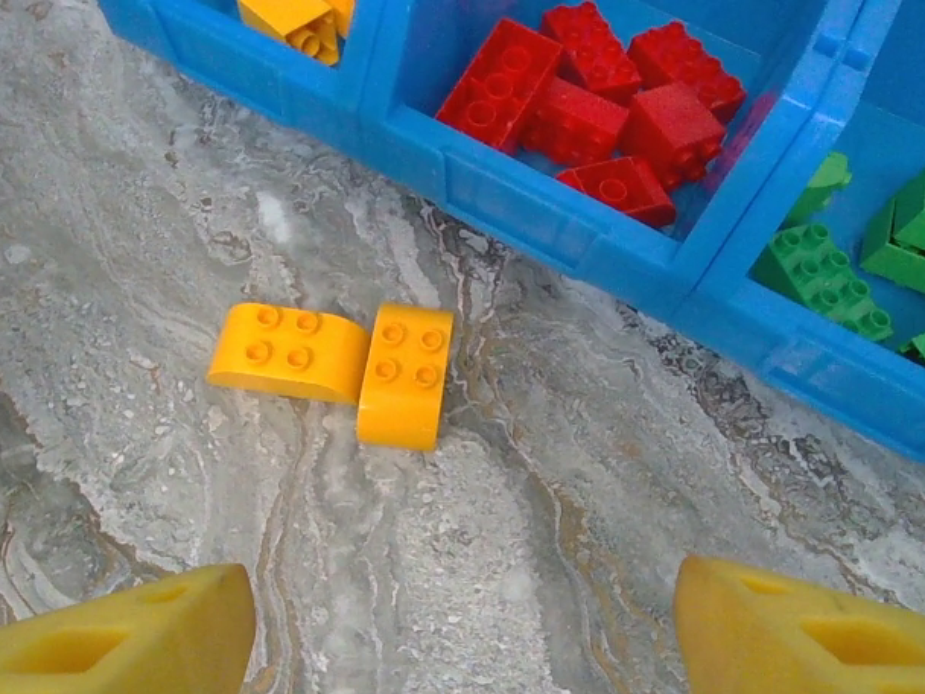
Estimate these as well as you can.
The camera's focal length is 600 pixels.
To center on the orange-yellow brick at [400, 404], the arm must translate left.
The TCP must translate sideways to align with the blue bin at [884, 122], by 0.243 m right.
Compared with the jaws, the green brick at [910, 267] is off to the right.
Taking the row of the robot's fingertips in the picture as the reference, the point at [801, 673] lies below it.
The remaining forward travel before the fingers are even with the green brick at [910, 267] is 0.201 m.
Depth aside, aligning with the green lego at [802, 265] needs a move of 0.154 m right and 0.000 m up.
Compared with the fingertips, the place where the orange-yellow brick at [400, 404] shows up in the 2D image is higher.
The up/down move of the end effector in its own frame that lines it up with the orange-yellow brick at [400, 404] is 0.040 m down.
